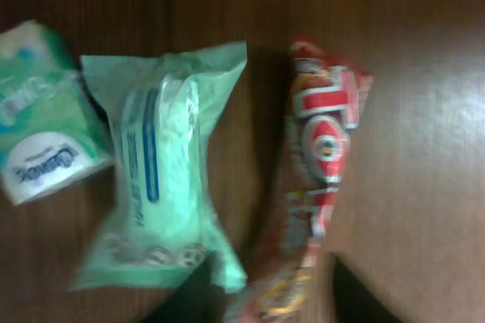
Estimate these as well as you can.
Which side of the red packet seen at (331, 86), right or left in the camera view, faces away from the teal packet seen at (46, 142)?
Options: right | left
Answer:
right
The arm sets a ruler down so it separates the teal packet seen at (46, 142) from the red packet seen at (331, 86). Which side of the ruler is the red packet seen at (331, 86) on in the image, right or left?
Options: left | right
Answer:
right
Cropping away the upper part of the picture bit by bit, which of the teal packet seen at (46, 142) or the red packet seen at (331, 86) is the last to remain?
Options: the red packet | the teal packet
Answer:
the teal packet
